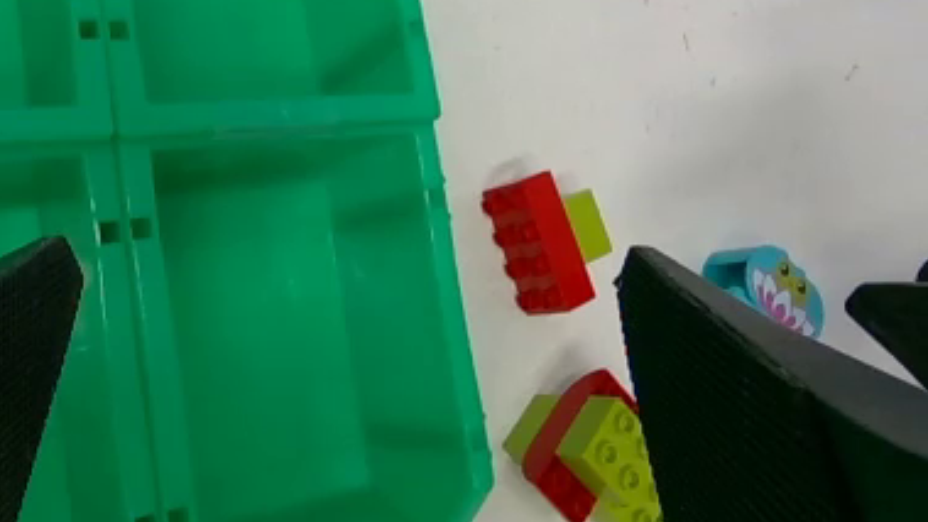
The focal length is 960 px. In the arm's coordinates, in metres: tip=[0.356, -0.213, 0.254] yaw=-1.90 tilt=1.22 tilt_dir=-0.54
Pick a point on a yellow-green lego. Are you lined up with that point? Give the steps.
Yellow-green lego: at (583, 211)
Going straight down, the gripper lands at: (100, 336)
Offset right in the image ≈ 0.230 m
Offset up in the image ≈ 0.073 m
Image right, in the arm's axes = (cos(yaw), sin(yaw)) = (cos(-1.90), sin(-1.90)) = (-0.323, -0.946)
Image up, in the arm's axes = (-sin(yaw), cos(yaw)) = (0.946, -0.323)
Move = offset right * image right + offset up * image up = 0.230 * (-0.323, -0.946) + 0.073 * (0.946, -0.323) = (-0.005, -0.241) m
Target = tip + move = (0.356, -0.213) + (-0.005, -0.241) = (0.351, -0.454) m
Distance to move = sqrt((-0.005)^2 + (-0.241)^2) = 0.241 m
Lined up (within 0.02 m)? 0.241 >= 0.02, so no
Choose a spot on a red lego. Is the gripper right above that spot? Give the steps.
Red lego: at (535, 236)
Going straight down, the gripper lands at: (100, 336)
Offset right in the image ≈ 0.203 m
Offset up in the image ≈ 0.059 m
Image right, in the arm's axes = (cos(yaw), sin(yaw)) = (cos(-1.90), sin(-1.90)) = (-0.323, -0.946)
Image up, in the arm's axes = (-sin(yaw), cos(yaw)) = (0.946, -0.323)
Move = offset right * image right + offset up * image up = 0.203 * (-0.323, -0.946) + 0.059 * (0.946, -0.323) = (-0.010, -0.211) m
Target = tip + move = (0.356, -0.213) + (-0.010, -0.211) = (0.346, -0.424) m
Distance to move = sqrt((-0.010)^2 + (-0.211)^2) = 0.211 m
Lined up (within 0.02 m)? 0.211 >= 0.02, so no
